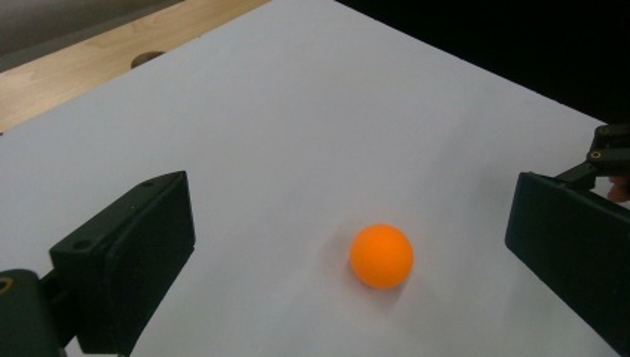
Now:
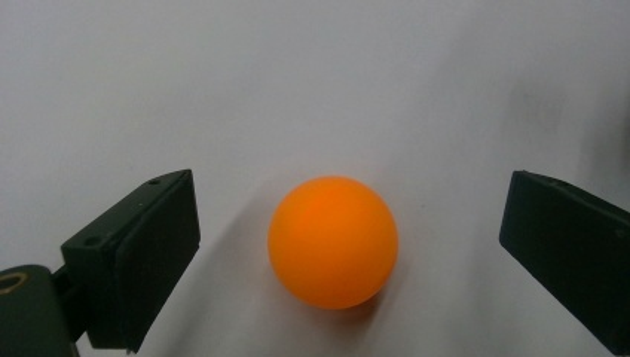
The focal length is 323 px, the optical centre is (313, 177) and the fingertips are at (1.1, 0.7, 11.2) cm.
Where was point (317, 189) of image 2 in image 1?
[376, 229]
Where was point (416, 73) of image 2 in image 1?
[424, 162]
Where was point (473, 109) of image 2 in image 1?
[459, 188]
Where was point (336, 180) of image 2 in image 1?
[384, 226]
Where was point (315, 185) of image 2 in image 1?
[375, 227]
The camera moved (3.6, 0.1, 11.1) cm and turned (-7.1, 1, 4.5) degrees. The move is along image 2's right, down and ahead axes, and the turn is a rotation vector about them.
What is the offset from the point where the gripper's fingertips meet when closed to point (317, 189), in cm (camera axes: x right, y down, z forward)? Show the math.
Match in image 1: (376, 229)
Lens distortion: small
Corrected for the turn = (376, 229) rotated by (7.1, -1, -4.5) degrees = (372, 184)
Disparity in x = 372 − 317 = 55 px
Pixels from centre = 372 − 313 = 59 px
Depth = (focal length × move right − pixels from centre × move ahead) ÷ disparity = (323 × 3.6 − 59 × 11.1) ÷ 55 = (1162.8 − 654.9) ÷ 55 = 507.9 ÷ 55 = 9.2 cm
Right of the camera = (x − centre x) × depth ÷ focal length = (317 − 313) × 9.2 ÷ 323 = 0.1 cm
Down from the camera = (y − centre y) × depth ÷ focal length = (189 − 177) × 9.2 ÷ 323 = 0.3 cm
Offset = (right, down, depth) − fingertips = (0.1, 0.3, 9.2) − (1.1, 0.7, 11.2) = (-1.0, -0.4, -2.0) cm
Between the fingers? yes
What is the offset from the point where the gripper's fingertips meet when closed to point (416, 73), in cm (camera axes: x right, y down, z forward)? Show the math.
Match in image 1: (424, 162)
Lens distortion: small
Corrected for the turn = (424, 162) rotated by (7.1, -1, -4.5) degrees = (416, 113)
Disparity in y = 113 − 73 = 40 px
Pixels from centre = 113 − 177 = -64 px
Depth = (focal length × move down − pixels from centre × move ahead) ÷ disparity = (323 × 0.1 − (-64) × 11.1) ÷ 40 = (32.3 − (-710.4)) ÷ 40 = 742.7 ÷ 40 = 18.6 cm
Right of the camera = (x − centre x) × depth ÷ focal length = (416 − 313) × 18.6 ÷ 323 = 5.9 cm
Down from the camera = (y − centre y) × depth ÷ focal length = (73 − 177) × 18.6 ÷ 323 = -6.0 cm
Offset = (right, down, depth) − fingertips = (5.9, -6.0, 18.6) − (1.1, 0.7, 11.2) = (4.8, -6.7, 7.4) cm
Between the fingers? no
